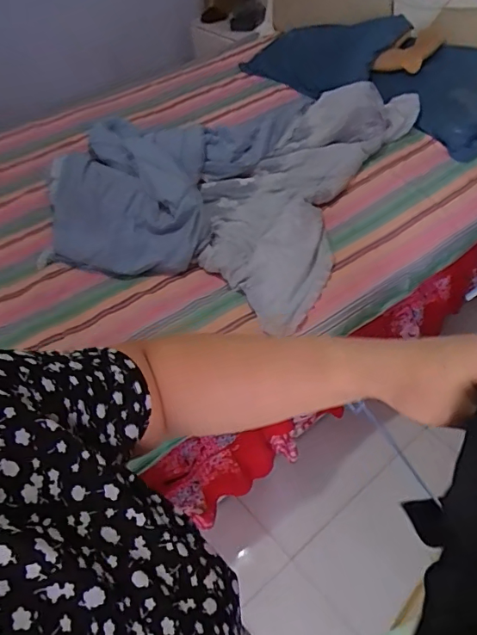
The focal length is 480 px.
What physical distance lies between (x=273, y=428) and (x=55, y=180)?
3.642ft

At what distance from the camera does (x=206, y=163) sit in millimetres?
1571

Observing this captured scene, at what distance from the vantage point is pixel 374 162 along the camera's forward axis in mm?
1641

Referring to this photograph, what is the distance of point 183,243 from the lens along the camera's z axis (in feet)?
4.470

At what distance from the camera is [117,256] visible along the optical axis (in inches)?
57.98

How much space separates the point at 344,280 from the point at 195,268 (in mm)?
416

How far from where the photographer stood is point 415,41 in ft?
5.929

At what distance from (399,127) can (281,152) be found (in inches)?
16.75

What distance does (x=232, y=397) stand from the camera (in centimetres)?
39.2

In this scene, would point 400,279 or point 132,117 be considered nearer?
point 400,279

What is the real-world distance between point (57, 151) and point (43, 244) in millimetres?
459

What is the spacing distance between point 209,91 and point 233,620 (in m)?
2.030

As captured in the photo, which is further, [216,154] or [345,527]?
[216,154]

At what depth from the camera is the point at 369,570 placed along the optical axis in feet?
4.133

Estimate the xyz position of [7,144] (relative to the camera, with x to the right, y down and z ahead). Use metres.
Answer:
(-1.021, -0.766, 2.124)

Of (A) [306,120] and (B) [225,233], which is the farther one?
(A) [306,120]

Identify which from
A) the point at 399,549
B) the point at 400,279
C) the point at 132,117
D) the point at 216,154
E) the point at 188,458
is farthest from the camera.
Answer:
the point at 132,117

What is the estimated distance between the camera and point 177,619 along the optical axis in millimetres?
277

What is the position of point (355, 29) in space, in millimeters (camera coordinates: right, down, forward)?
(465, -1148, 1918)

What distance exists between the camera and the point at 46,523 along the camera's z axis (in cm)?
25.2

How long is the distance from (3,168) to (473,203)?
178.3 centimetres

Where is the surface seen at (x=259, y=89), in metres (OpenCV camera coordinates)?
(0.087, -0.935, 1.974)

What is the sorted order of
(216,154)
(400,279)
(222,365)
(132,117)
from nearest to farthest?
(222,365) → (400,279) → (216,154) → (132,117)
